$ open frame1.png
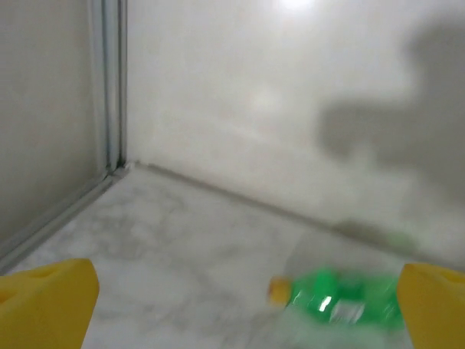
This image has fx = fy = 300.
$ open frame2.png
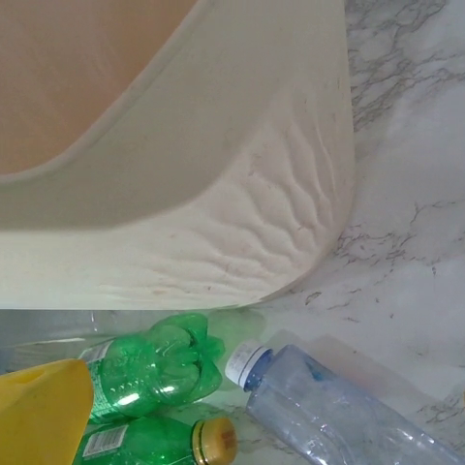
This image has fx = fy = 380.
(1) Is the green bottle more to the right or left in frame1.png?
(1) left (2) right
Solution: 2
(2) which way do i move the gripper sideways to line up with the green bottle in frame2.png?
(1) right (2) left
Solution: 2
